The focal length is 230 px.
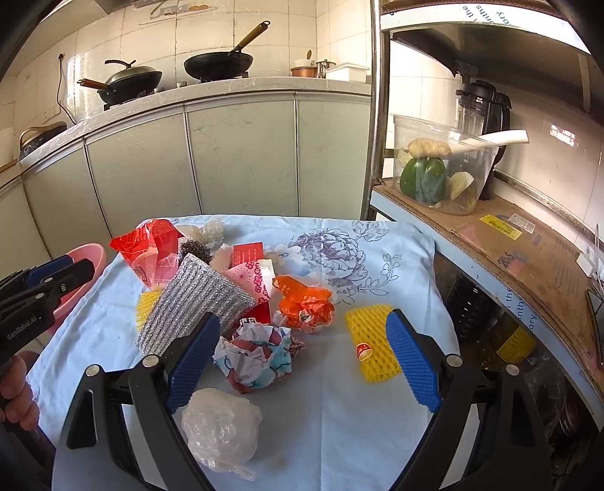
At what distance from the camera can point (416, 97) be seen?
645 mm

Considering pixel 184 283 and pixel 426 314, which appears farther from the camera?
pixel 426 314

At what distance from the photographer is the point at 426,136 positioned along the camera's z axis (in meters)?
0.321

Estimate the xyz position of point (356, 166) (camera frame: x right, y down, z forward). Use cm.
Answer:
(24.2, -37.4, 98.9)

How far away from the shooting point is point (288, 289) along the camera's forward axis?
0.652 feet

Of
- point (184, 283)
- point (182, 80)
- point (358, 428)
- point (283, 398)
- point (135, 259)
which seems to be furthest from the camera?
point (182, 80)

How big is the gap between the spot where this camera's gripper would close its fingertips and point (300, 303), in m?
0.070

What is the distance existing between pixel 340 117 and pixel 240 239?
2.438 feet

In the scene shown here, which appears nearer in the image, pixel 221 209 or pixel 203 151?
pixel 203 151

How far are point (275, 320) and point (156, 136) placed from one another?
739 millimetres

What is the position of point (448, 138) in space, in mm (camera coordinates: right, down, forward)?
(240, -182, 296)

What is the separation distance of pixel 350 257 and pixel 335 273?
40 millimetres

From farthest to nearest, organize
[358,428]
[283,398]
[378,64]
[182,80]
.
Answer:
[182,80]
[378,64]
[283,398]
[358,428]

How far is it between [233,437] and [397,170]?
478 millimetres

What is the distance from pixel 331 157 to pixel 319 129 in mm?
136

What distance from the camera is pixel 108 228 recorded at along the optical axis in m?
0.654

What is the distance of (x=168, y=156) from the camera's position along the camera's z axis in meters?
0.646

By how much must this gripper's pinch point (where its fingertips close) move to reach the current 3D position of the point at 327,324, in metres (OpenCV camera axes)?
(0.021, 0.033, 0.077)

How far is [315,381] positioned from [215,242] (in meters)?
0.239

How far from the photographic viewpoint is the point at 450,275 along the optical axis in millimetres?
579

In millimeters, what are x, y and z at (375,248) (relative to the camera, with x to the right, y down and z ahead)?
(106, -1, 328)

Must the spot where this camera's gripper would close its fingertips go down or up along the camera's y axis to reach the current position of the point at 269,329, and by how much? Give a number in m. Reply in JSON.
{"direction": "down", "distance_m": 0.028}

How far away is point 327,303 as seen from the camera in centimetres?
21.0

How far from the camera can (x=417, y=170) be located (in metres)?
0.362

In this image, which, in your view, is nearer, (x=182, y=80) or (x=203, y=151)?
(x=203, y=151)

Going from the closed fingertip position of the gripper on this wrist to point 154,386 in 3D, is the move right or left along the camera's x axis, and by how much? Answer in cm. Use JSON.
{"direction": "left", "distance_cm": 4.9}

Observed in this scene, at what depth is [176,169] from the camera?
0.684 m
